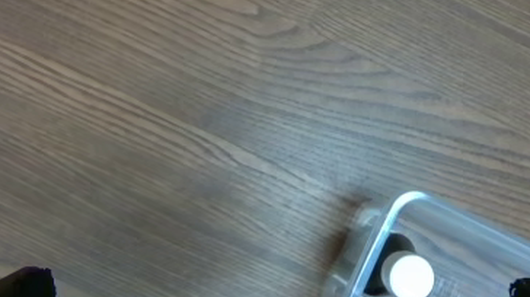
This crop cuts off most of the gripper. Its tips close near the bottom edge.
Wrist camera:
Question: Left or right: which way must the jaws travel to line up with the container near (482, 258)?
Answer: right

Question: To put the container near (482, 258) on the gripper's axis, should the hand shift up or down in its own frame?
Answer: down

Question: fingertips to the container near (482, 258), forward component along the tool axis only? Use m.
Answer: about 0.262 m

